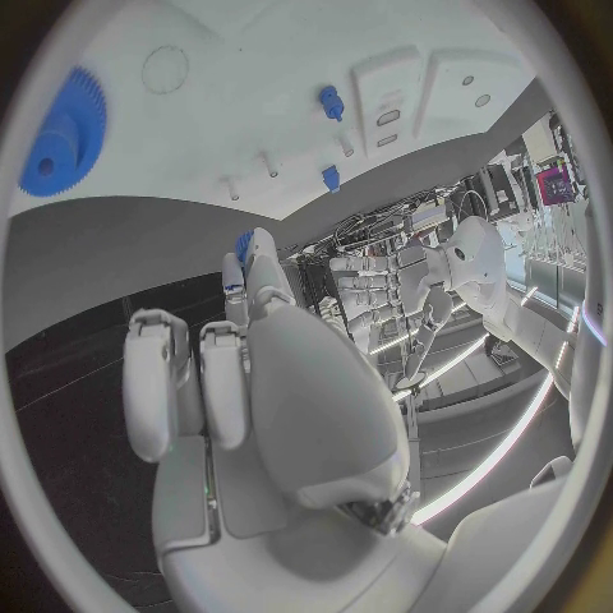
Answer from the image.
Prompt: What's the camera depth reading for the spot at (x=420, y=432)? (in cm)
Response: 238.5 centimetres

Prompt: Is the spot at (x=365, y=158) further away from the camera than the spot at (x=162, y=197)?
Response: yes

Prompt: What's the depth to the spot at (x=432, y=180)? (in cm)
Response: 34.1 centimetres

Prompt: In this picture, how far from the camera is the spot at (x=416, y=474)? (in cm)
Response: 153.0 centimetres

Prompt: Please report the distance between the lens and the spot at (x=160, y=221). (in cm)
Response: 13.5 centimetres

